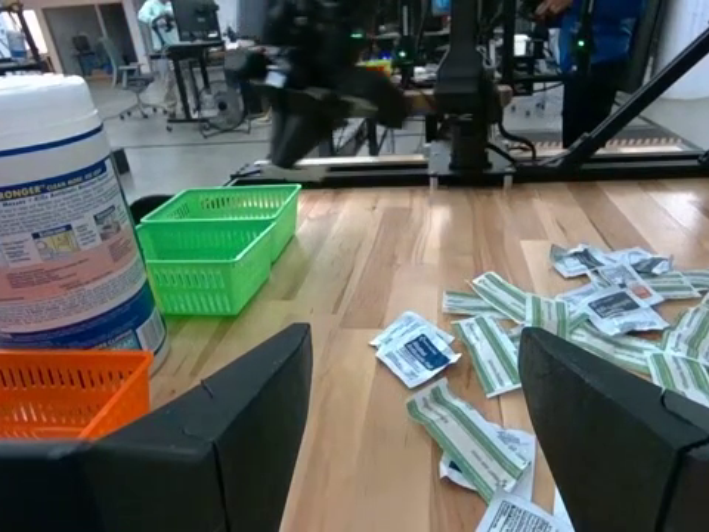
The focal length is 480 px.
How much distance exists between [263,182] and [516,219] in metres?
0.43

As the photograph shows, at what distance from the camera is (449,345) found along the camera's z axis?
375mm

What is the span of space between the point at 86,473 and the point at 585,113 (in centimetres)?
220.0

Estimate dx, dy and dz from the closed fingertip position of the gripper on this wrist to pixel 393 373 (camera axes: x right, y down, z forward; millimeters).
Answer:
(13, 59, 244)

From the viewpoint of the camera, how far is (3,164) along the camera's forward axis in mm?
274

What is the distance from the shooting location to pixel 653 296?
1.325ft

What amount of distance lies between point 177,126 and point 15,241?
505.9 cm

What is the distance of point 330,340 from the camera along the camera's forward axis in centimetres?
39.9

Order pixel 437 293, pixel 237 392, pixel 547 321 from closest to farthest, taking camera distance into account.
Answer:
pixel 237 392 → pixel 547 321 → pixel 437 293

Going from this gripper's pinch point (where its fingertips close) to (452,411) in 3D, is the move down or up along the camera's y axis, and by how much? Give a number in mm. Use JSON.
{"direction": "down", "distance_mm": 75}

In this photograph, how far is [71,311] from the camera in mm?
319

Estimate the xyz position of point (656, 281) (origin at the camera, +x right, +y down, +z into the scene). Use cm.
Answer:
(27.8, 1.4, 42.3)

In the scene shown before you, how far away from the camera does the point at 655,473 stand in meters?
0.06

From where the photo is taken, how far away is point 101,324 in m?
0.33

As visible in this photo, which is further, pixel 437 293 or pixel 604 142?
pixel 604 142

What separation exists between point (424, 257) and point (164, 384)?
0.28 meters

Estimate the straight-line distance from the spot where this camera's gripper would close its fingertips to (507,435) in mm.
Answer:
214

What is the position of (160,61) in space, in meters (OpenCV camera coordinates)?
(-1.866, -1.972, 4.722)

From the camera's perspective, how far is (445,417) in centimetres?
30.4

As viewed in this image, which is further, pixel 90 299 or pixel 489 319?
pixel 489 319

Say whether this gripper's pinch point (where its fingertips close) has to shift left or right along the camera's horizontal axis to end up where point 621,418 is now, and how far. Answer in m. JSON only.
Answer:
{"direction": "right", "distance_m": 0.023}

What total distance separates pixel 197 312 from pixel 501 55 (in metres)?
1.83

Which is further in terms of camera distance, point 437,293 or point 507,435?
point 437,293

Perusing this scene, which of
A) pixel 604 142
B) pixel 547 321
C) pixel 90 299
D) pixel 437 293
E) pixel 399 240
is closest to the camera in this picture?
pixel 90 299

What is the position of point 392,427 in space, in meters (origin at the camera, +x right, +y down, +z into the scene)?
(0.024, 0.104, 0.305)

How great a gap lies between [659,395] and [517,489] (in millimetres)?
215

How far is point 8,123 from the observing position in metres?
0.27
